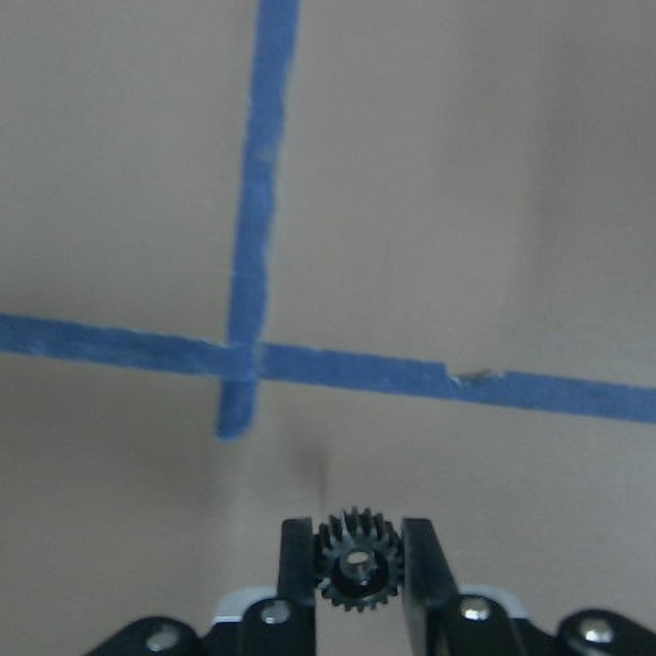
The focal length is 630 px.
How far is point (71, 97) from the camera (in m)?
0.16
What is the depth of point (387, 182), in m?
0.16
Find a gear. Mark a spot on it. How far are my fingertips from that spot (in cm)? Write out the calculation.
Where the fingertips would meet: at (356, 557), depth ~ 16.0 cm
Gear: at (360, 554), depth ~ 15.2 cm
Forward = object depth - fingertip depth = 15.2 - 16.0 = -0.8 cm
Right of the fingertips ~ 0.0 cm
Down from the fingertips ~ -0.4 cm
Straight-line distance = sqrt(forward**2 + right**2 + down**2) = sqrt((-0.8)**2 + 0.0**2 + (-0.4)**2) = 0.9 cm
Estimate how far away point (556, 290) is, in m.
0.17
